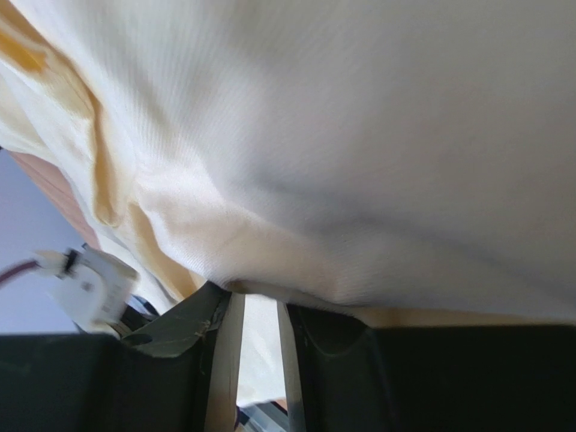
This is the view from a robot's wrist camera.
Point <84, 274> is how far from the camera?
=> 0.254 m.
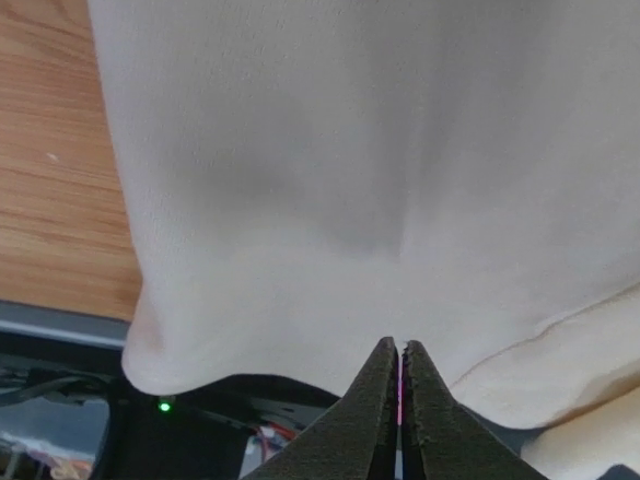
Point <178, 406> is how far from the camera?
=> 0.306 m.
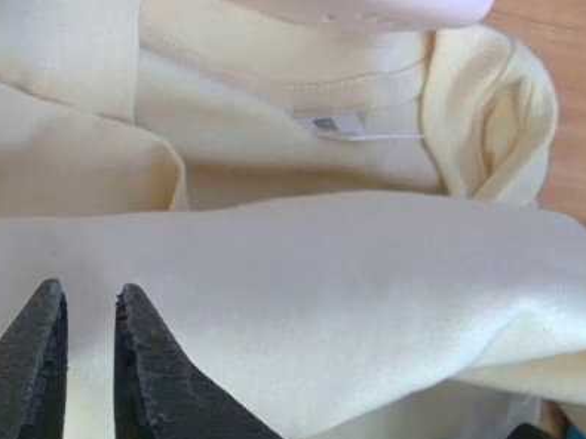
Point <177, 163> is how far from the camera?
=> 0.252 m.
